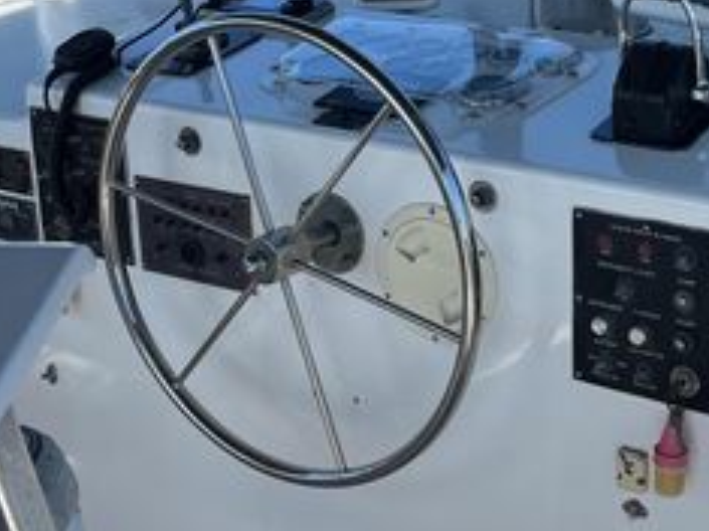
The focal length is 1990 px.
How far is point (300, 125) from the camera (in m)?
2.502
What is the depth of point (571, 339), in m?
2.388
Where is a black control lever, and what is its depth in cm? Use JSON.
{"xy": [662, 73], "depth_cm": 239.8}
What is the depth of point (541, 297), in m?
2.395
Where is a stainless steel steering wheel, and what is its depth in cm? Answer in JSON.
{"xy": [288, 248], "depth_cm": 238.8}
